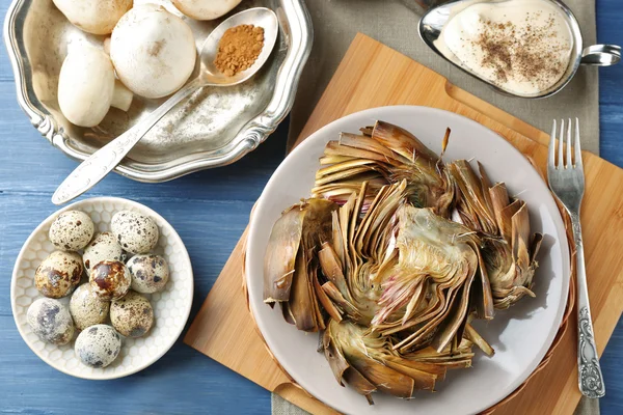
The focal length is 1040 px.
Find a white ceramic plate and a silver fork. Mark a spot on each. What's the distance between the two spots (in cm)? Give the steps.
White ceramic plate: at (160, 301), depth ≈ 73.0 cm
Silver fork: at (572, 201), depth ≈ 71.1 cm
Gap in the image plane ≈ 29.4 cm
Depth gap = 73.0 - 71.1 = 1.9 cm
Total distance = √(gap in the image plane² + depth gap²) = √(29.4² + 1.9²) = 29.5 cm
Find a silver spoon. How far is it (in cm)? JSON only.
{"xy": [143, 126], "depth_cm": 71.7}
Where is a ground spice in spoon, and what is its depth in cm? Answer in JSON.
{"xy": [239, 49], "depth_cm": 73.6}
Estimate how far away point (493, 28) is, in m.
0.741
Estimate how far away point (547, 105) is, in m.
0.746
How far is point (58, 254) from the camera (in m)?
0.717
